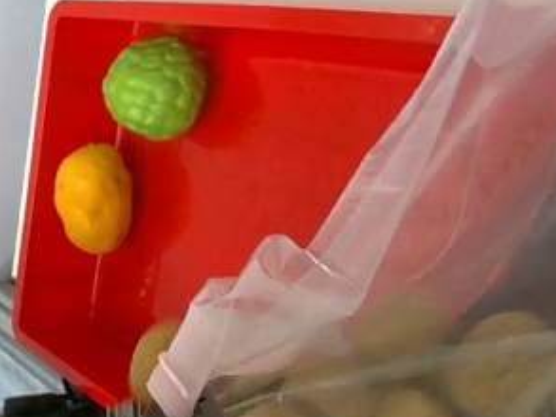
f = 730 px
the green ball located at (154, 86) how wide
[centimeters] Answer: 7.0
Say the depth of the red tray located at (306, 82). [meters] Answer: 0.500
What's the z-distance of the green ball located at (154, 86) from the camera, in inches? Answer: 20.7
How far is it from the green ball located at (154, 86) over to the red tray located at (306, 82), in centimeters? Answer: 10.7
